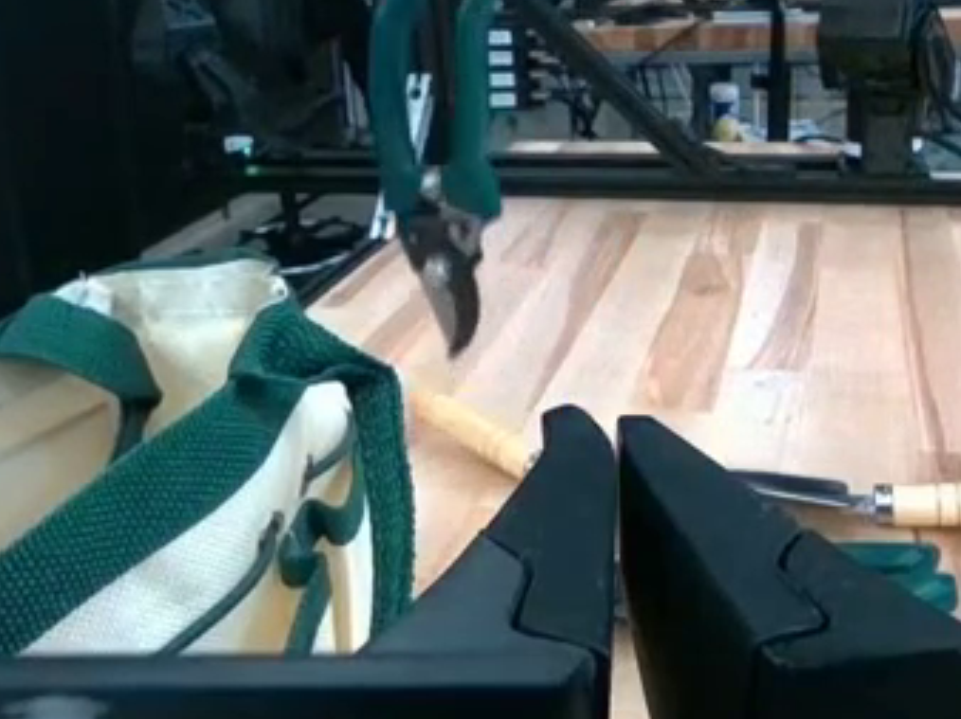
**Question:** If you had to point to where the handle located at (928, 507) is, would you point left or right of centre?
**Answer:** right

**Question:** If a wipe transition reveals the image starting from the left edge, is the gripper revealed after or before the handle?
**Answer:** before

